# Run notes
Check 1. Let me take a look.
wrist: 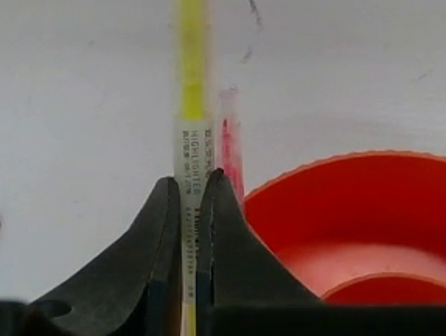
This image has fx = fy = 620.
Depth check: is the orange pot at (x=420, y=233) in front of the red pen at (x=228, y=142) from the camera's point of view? yes
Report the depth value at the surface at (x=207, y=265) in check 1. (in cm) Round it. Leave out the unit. 9
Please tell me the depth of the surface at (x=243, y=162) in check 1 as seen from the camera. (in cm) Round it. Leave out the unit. 31
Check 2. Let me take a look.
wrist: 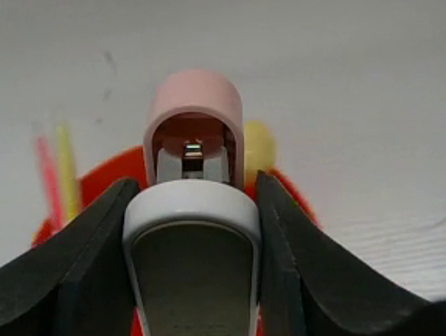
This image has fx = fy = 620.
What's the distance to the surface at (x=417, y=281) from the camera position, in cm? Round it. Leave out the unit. 33
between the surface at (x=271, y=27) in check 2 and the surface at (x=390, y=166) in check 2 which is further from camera surface at (x=271, y=27) in check 2
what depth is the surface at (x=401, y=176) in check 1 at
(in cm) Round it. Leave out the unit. 20
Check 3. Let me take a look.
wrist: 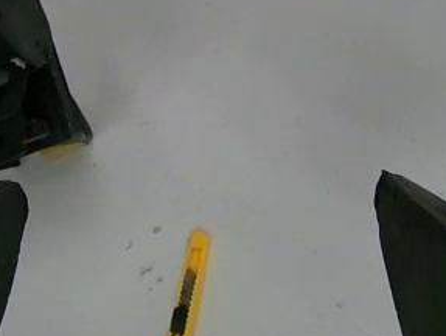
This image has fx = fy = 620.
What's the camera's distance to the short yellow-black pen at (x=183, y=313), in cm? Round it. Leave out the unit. 39
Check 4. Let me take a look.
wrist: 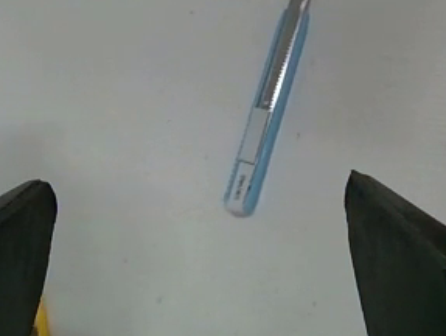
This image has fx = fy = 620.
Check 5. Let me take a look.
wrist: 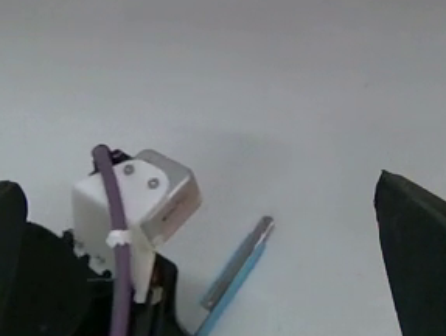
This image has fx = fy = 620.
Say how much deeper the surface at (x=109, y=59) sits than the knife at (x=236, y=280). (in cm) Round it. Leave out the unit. 16
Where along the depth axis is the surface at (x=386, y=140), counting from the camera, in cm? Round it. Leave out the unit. 46
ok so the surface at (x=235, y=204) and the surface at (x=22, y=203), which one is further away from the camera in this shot surface at (x=235, y=204)
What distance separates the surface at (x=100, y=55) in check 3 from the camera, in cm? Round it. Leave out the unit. 47
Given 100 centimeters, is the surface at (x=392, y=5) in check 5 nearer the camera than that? yes
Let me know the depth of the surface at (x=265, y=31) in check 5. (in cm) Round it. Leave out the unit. 55
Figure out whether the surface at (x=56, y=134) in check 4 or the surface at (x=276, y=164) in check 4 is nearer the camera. surface at (x=276, y=164) in check 4
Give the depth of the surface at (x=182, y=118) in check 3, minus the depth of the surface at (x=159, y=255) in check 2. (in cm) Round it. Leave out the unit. 34
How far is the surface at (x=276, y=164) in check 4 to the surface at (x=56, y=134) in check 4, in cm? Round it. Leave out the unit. 17
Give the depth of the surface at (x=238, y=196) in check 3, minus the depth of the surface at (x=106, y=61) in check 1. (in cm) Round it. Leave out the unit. 6
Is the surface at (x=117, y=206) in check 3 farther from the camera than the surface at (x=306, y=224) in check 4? yes
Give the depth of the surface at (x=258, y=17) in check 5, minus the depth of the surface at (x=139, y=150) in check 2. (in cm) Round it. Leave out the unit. 26
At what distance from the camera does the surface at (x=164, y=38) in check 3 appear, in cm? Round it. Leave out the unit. 46
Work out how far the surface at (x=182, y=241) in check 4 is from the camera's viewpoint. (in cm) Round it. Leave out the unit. 38
